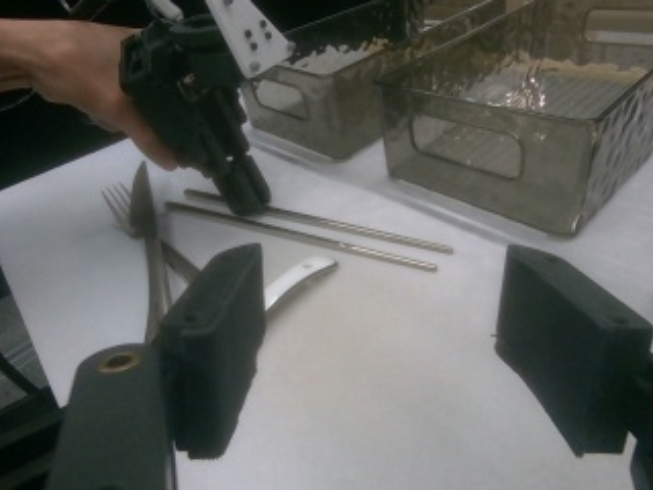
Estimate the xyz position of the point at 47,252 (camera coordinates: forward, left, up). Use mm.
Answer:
(365, 225, -6)

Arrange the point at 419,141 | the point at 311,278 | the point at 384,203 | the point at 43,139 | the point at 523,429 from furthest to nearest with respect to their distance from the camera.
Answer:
the point at 43,139 → the point at 384,203 → the point at 419,141 → the point at 311,278 → the point at 523,429

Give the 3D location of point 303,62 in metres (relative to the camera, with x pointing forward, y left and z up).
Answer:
(0.495, 0.026, 0.204)

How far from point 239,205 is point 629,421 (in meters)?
0.298

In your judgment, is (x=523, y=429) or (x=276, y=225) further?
(x=276, y=225)

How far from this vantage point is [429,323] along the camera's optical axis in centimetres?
23.5

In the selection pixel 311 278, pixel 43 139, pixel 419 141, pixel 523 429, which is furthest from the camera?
pixel 43 139

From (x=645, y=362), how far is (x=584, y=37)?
460 mm

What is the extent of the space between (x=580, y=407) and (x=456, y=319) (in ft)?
0.533

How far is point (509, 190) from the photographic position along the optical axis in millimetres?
269

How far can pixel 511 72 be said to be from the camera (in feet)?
1.390

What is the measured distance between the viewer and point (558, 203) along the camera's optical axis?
0.817 ft

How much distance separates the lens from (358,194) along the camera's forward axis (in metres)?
0.344

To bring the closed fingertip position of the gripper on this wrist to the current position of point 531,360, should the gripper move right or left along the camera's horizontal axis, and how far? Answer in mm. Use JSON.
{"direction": "right", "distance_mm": 29}

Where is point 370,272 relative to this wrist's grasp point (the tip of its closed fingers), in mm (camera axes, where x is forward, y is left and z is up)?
(162, -14, -10)

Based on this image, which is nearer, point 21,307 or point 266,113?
point 21,307

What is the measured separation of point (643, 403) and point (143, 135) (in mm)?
303

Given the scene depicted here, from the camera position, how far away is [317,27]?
489 mm

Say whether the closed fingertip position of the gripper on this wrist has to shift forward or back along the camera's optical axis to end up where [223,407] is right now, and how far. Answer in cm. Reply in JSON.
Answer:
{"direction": "back", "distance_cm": 3.9}

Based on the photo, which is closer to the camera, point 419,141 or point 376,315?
point 376,315

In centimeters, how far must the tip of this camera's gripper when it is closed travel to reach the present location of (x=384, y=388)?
11.7

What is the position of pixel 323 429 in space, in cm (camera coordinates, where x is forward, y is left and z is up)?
(20.1, 0.1, -8.4)

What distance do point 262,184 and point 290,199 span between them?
1.01 inches

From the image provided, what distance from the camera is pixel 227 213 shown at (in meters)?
0.360

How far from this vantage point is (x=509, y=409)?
0.190 meters

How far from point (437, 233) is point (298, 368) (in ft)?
0.421

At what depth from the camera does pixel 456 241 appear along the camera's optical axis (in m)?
0.281
